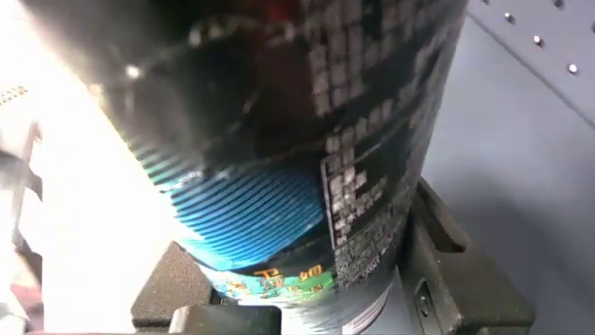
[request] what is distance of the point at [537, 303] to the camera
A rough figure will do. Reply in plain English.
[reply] About 14 cm from the camera.
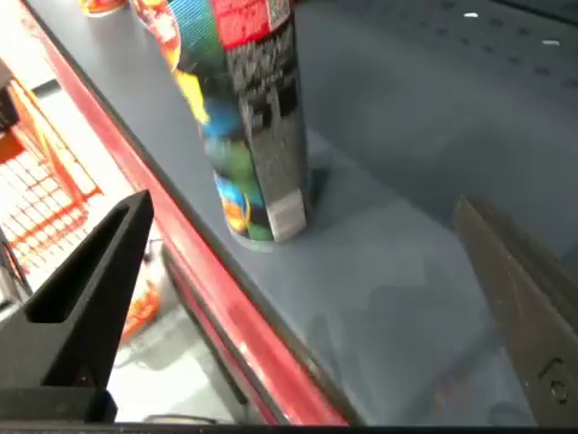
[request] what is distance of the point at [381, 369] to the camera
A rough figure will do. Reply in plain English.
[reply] About 22 cm from the camera.
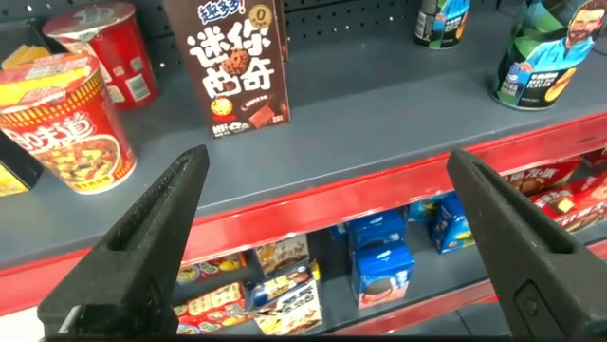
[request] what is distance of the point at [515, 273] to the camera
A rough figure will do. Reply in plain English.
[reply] About 9 cm from the camera.
